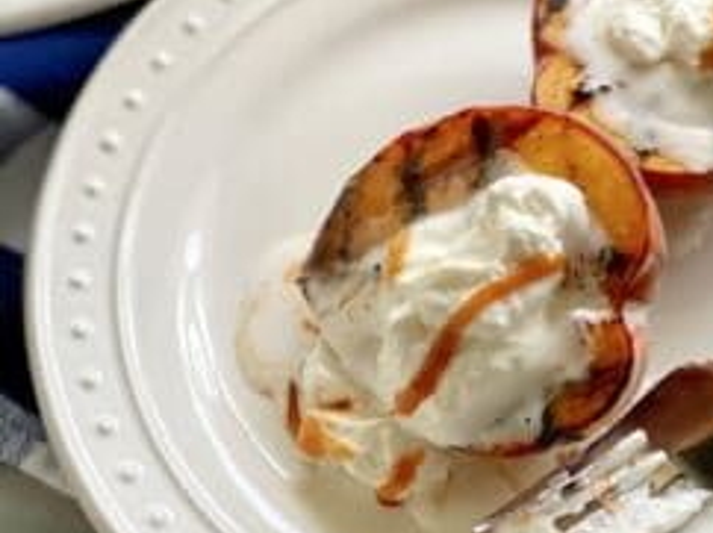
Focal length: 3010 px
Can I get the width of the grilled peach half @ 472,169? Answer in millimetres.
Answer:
Approximately 67 mm
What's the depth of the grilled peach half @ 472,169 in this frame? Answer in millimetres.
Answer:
Approximately 598 mm
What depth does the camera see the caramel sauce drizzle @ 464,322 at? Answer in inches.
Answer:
Approximately 22.7 in
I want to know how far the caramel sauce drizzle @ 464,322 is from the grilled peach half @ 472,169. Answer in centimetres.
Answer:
Approximately 3.7 cm
